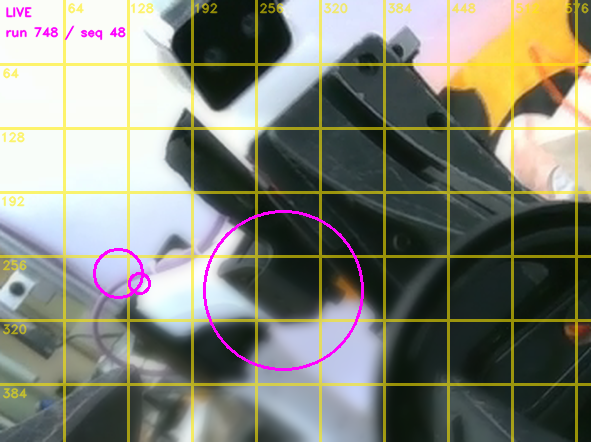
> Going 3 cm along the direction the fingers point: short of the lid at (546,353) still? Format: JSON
{"result": false}
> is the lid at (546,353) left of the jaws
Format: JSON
{"result": false}
